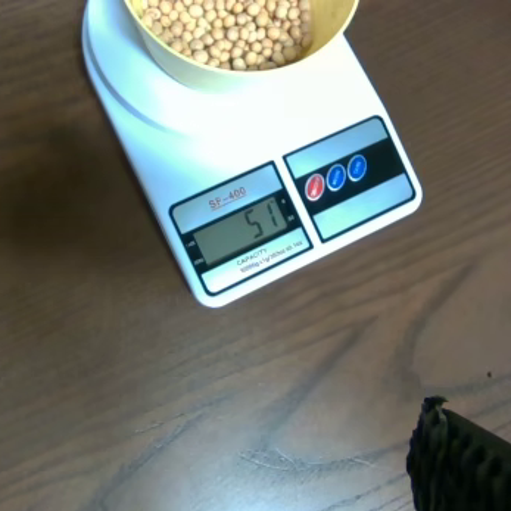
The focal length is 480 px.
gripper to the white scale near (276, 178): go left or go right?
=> right
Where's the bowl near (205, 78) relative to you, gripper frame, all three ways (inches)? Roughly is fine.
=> 0 to the right, then 2 up, then 7 forward
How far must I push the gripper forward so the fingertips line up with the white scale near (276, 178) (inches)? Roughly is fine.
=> 8
